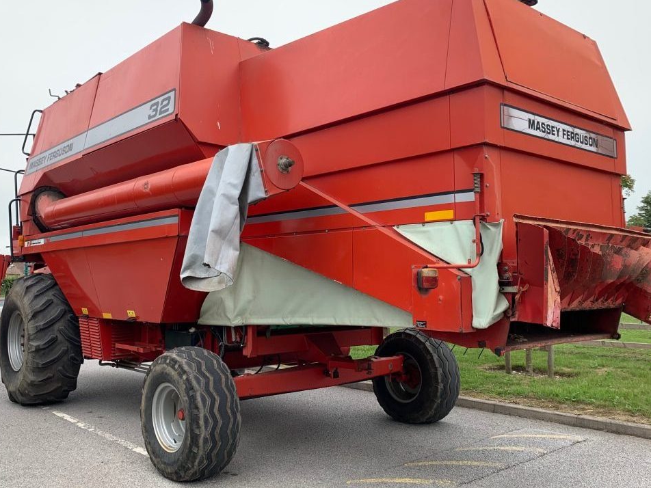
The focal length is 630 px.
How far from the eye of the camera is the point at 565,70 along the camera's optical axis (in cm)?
472

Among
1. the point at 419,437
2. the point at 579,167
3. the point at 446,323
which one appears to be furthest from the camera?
the point at 419,437

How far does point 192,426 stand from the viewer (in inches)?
178

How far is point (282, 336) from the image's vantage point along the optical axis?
552cm

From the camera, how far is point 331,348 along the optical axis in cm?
593

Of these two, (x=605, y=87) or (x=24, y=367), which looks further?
(x=24, y=367)

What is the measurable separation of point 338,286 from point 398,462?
164cm

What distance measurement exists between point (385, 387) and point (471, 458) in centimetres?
156

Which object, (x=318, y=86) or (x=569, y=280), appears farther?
(x=318, y=86)

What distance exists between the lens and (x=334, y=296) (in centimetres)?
467

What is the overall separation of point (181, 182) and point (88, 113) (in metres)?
2.56

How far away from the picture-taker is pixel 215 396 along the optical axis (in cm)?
458

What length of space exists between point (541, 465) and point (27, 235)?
21.6ft

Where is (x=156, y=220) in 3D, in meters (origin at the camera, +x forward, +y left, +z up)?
(5.45, 1.46, 0.20)

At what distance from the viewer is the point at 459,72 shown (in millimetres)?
4051

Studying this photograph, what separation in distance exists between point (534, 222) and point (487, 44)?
3.86 feet

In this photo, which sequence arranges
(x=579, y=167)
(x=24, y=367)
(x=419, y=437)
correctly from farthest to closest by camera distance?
1. (x=24, y=367)
2. (x=419, y=437)
3. (x=579, y=167)

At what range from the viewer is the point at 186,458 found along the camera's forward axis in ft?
15.0

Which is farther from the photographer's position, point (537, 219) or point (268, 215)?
point (268, 215)

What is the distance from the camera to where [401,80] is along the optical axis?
4.35m

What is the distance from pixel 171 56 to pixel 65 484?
11.7 ft

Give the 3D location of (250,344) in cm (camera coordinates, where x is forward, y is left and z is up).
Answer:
(524, 62, -83)

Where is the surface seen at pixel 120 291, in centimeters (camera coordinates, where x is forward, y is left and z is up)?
(614, 201, -46)
